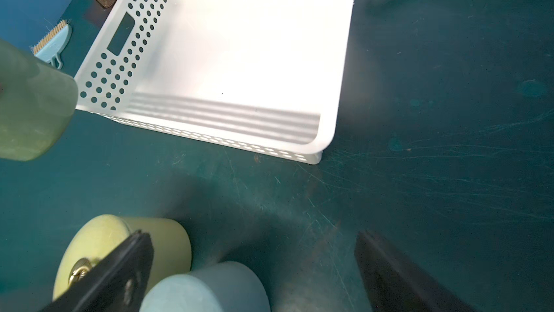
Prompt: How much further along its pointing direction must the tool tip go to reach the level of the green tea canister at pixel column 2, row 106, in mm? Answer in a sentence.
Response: Only counting the approach direction, the green tea canister at pixel column 2, row 106 is forward of the fingertip plane by 77 mm.

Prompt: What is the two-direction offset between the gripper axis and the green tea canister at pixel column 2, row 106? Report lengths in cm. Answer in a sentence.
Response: To line the gripper up with the green tea canister at pixel column 2, row 106 in its own frame, it should move 17.5 cm to the left and 3.0 cm up.

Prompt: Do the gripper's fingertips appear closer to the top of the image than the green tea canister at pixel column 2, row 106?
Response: No.

